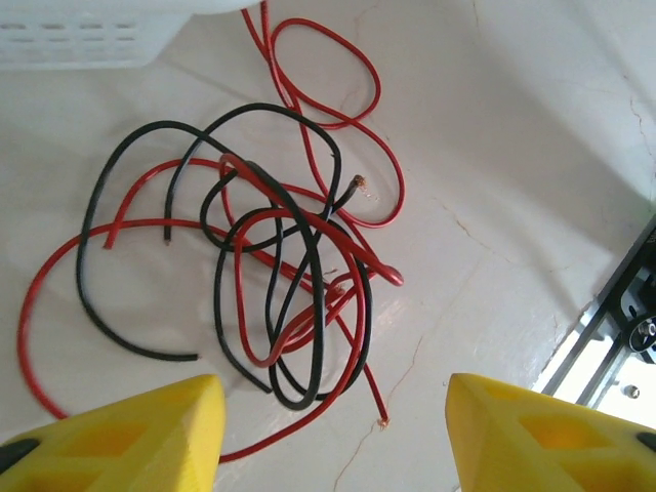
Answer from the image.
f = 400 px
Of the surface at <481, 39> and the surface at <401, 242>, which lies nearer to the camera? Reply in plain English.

The surface at <401, 242> is nearer the lens.

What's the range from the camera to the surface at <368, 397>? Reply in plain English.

The surface at <368, 397> sits about 22.2 cm away.

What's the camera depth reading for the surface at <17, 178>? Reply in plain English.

About 16.8 cm.

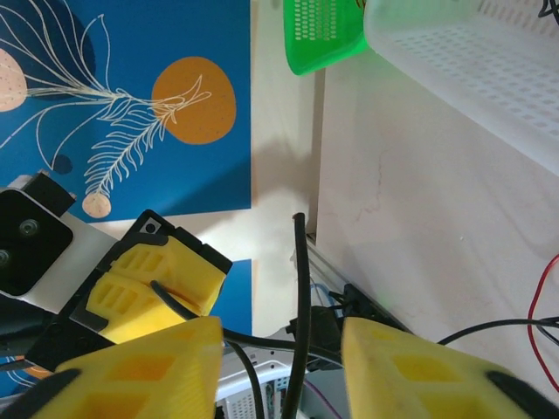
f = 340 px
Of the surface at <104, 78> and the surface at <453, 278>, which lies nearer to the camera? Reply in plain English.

The surface at <453, 278> is nearer the lens.

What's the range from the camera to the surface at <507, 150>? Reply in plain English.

The surface at <507, 150> sits about 33.2 cm away.

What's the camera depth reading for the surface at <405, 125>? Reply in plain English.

About 46.2 cm.

